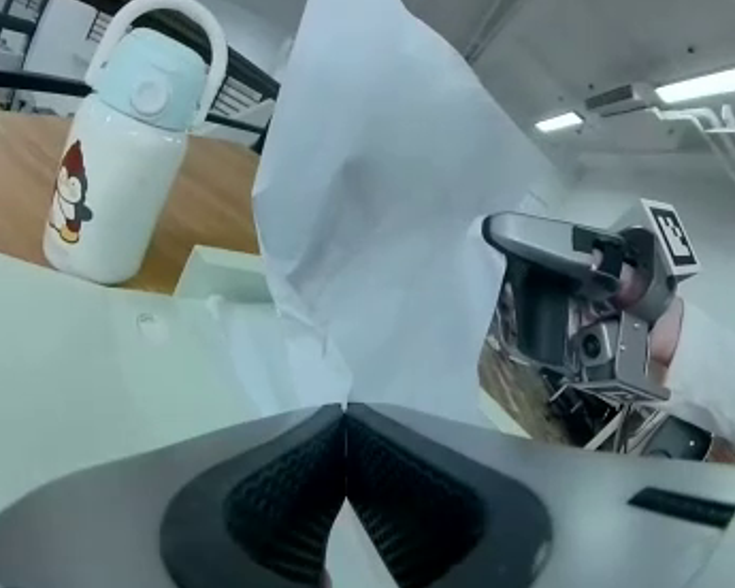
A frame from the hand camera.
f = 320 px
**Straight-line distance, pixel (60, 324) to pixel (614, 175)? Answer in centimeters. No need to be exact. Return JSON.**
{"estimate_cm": 611}

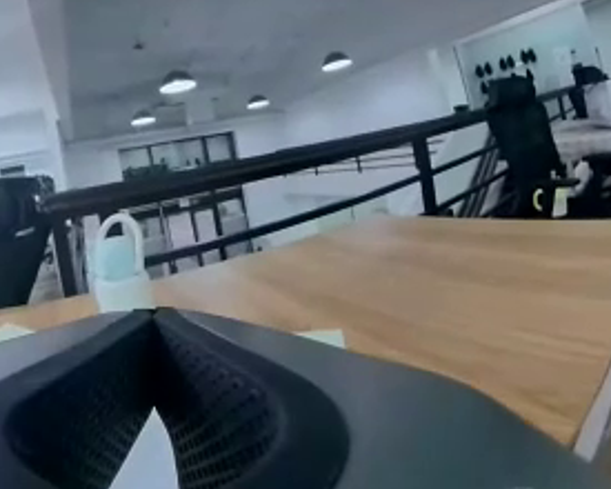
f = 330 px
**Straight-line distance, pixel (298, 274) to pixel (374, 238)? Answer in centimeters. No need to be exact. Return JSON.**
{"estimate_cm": 27}

